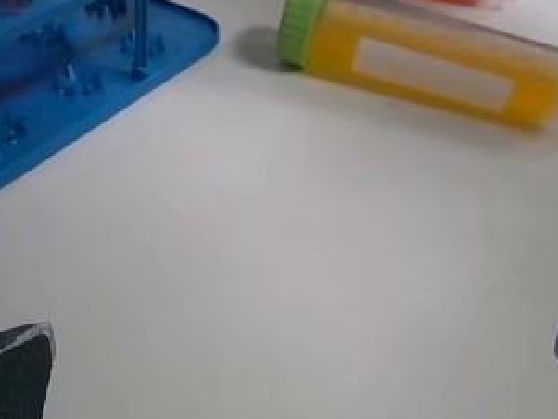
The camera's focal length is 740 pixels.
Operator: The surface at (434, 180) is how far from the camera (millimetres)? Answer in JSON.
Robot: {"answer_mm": 245}
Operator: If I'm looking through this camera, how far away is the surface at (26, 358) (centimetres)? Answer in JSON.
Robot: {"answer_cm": 8.9}
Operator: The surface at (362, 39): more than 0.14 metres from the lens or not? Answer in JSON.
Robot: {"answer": true}
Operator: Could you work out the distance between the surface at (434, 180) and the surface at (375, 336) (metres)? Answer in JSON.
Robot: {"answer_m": 0.077}
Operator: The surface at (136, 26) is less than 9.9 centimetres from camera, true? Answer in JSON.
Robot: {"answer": false}
